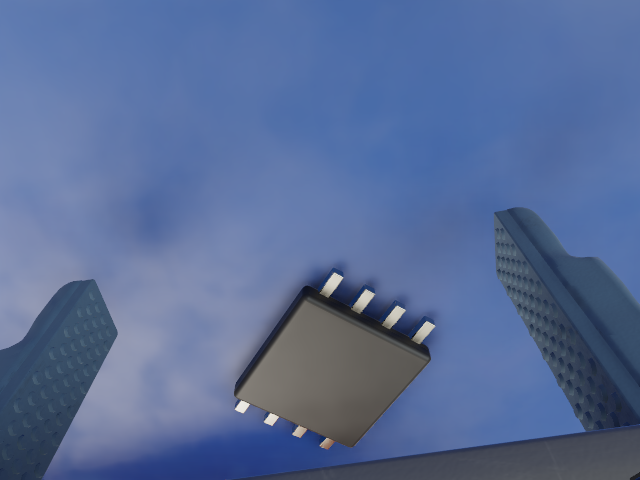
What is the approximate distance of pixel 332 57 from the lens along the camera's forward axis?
0.144 m

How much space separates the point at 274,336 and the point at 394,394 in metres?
0.047

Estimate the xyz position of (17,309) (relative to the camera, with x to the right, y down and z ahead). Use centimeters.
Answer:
(-10.0, 2.3, 18.1)

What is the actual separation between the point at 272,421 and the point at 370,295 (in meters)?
0.064

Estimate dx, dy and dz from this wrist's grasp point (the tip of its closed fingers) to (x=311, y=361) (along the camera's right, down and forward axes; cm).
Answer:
(0.4, 3.0, 2.7)

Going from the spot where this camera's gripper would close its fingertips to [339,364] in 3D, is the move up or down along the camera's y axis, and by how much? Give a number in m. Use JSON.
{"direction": "down", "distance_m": 0.031}

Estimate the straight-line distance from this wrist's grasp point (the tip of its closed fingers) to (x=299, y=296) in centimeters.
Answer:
2.0

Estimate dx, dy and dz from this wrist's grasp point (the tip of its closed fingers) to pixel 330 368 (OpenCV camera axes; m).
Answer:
(0.010, 0.033, 0.028)

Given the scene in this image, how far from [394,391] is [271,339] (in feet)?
0.153

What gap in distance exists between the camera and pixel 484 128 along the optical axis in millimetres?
153

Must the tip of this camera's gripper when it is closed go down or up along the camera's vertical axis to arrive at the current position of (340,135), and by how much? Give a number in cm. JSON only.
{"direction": "up", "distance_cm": 4.0}

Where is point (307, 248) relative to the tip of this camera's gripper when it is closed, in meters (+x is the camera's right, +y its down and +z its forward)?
(0.003, -0.007, 0.017)

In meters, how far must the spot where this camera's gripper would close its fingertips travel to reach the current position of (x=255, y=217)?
0.024

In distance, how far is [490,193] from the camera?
162 mm

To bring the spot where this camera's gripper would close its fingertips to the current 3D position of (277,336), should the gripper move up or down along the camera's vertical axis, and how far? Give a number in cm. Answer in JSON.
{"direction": "down", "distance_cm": 2.1}

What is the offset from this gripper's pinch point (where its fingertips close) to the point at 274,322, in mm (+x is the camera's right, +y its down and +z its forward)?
(-8, 18, 30)

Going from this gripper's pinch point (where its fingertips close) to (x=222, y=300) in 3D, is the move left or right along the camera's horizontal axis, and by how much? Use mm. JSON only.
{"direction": "left", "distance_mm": 25}

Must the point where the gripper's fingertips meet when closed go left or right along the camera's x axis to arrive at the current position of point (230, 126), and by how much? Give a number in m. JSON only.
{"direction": "left", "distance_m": 0.018}

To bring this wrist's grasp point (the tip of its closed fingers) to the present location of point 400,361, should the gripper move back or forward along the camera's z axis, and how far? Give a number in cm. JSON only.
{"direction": "forward", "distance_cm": 2.7}

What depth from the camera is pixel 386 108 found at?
15.0cm
